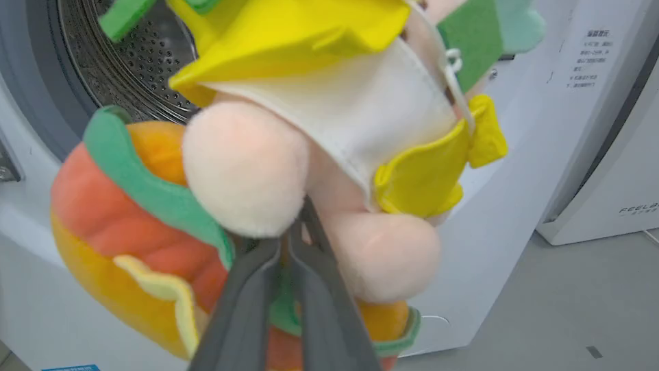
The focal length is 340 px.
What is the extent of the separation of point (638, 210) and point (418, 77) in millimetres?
884

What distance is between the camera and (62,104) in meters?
0.237

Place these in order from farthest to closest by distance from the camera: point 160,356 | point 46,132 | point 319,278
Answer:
point 160,356 → point 46,132 → point 319,278

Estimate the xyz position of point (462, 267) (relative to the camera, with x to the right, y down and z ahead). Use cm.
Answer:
(15.5, 9.6, 41.4)

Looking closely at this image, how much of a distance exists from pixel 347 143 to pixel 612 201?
0.807 meters

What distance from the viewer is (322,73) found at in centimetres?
8.8

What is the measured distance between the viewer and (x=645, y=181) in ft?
2.199

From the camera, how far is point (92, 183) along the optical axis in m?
0.085

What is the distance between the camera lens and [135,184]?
0.085 m

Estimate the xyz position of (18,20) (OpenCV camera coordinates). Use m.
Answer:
(-0.200, -0.107, 0.188)

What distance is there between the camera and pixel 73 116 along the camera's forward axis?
24.9 centimetres

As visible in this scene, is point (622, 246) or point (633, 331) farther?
point (622, 246)

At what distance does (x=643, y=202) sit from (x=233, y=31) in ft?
2.994

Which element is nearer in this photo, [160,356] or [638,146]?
[160,356]

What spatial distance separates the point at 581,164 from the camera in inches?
26.54

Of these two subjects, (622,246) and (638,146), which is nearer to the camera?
(638,146)

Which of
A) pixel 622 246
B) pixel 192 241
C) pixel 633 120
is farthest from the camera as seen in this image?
pixel 622 246

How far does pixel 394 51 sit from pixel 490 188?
0.959ft

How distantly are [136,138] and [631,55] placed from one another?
2.369ft

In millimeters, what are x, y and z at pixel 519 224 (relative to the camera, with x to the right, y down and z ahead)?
(206, 43, 389)

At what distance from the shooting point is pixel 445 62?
0.097m

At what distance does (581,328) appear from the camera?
622 mm

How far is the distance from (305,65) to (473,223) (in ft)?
1.085
